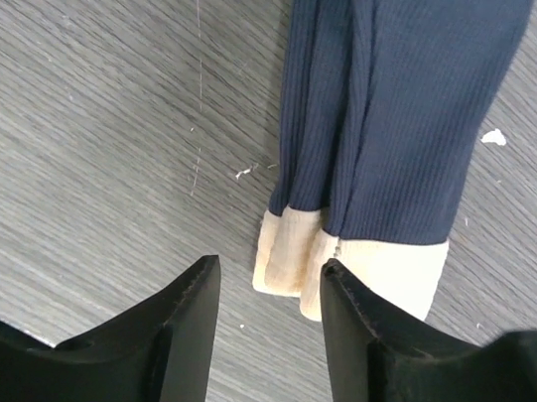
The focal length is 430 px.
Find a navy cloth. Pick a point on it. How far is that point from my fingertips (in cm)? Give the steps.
Where the fingertips would meet: at (267, 268), depth ≈ 14.9 cm
Navy cloth: at (405, 39), depth ≈ 13.8 cm
Ahead = object depth - fingertip depth = 13.8 - 14.9 = -1.1 cm
Right of the fingertips ≈ 4.5 cm
Down from the fingertips ≈ -7.5 cm
Distance = √(ahead² + right² + down²) = √((-1.1)² + 4.5² + (-7.5)²) = 8.8 cm
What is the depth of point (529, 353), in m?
0.03
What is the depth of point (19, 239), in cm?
17.3
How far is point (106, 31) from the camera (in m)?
0.15
